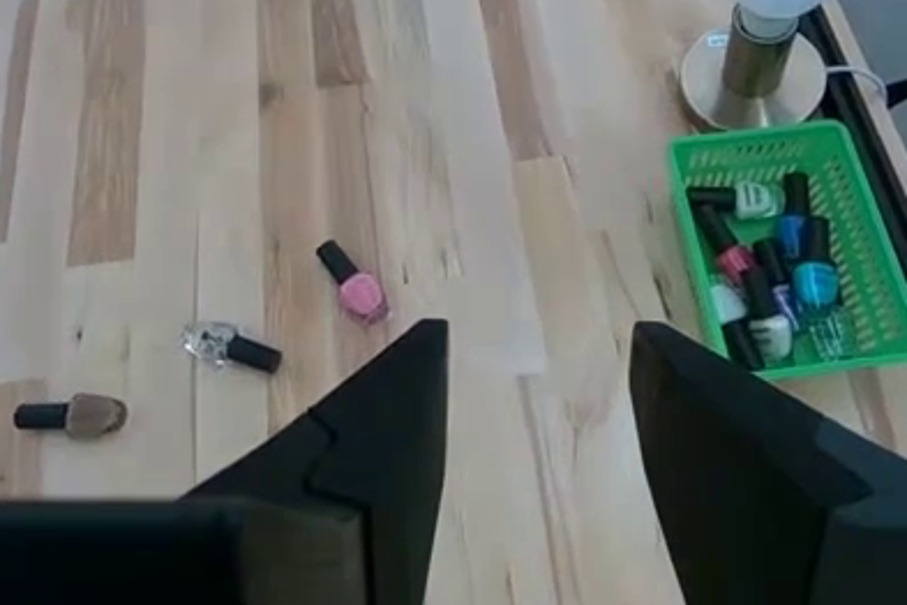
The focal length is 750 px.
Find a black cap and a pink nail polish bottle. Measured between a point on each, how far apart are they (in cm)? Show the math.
Black cap: at (795, 183), depth ≈ 49.4 cm
Pink nail polish bottle: at (363, 299), depth ≈ 48.0 cm
Gap across the image ≈ 29.3 cm
Depth gap = 49.4 − 48.0 = 1.4 cm
Straight-line distance = √(gap across the image² + depth gap²) = √(29.3² + 1.4²) = 29.3 cm
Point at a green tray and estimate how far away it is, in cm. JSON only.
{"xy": [748, 153], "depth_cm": 47.7}
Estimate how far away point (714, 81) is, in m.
0.53
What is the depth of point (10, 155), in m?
0.55
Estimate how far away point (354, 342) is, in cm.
47.9
